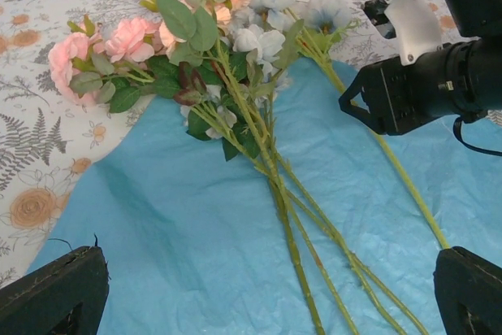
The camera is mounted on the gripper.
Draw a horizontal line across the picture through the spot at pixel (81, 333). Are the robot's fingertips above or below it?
In the picture, the robot's fingertips are above the spot at pixel (81, 333).
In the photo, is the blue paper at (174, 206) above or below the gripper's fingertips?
The blue paper at (174, 206) appears above the gripper's fingertips in the photo.
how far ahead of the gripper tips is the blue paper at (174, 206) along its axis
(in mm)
Approximately 212 mm.
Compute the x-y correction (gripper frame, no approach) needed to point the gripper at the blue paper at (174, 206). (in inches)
It's 3.7 in to the left and 5.3 in down.
